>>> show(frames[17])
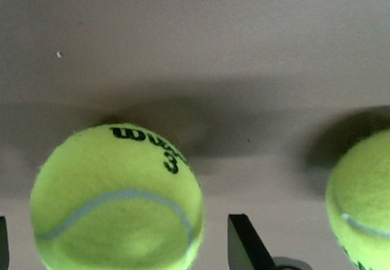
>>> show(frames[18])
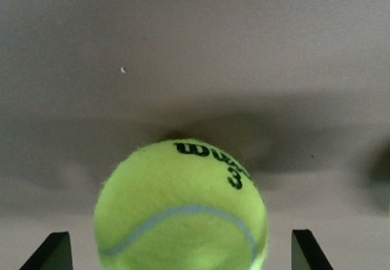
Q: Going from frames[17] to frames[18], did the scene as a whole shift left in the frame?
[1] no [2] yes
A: 1
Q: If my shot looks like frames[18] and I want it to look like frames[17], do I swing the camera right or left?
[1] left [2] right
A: 2
